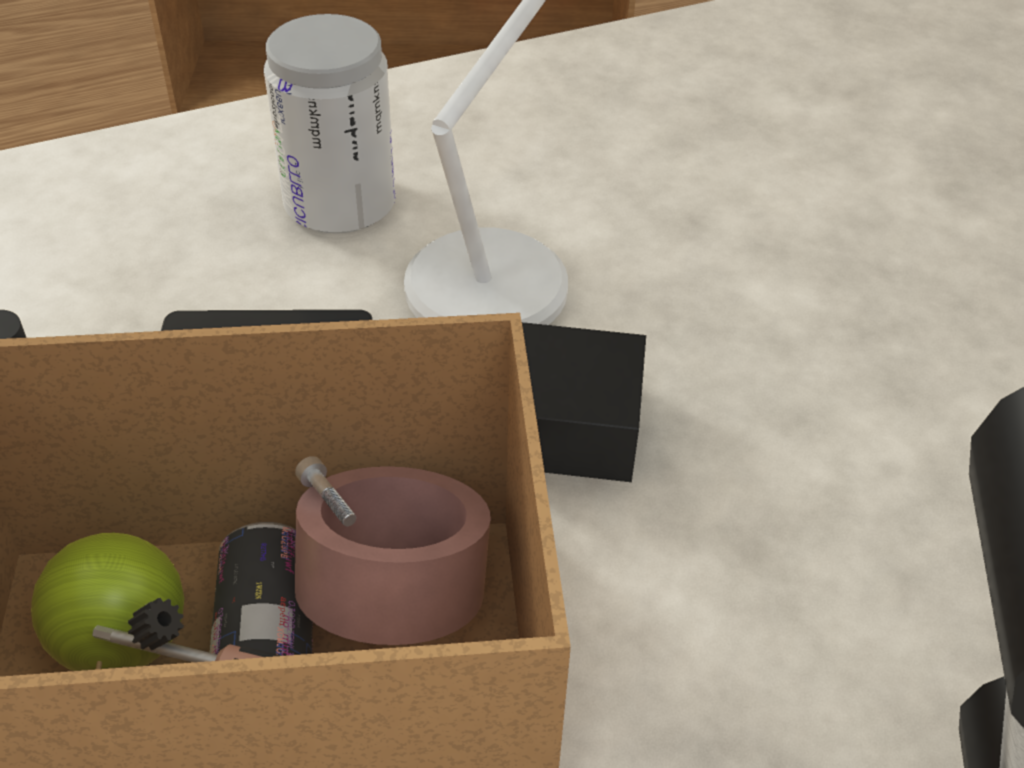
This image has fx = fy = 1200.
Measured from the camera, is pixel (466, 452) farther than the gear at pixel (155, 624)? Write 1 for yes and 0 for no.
1

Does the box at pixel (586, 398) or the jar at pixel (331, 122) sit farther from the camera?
the jar

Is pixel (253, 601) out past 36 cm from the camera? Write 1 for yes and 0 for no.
1

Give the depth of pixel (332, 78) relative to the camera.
83.6 cm

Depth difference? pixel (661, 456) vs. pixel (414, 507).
10.9 cm

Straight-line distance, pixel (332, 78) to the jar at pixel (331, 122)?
3.3 cm

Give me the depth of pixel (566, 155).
101.4 cm

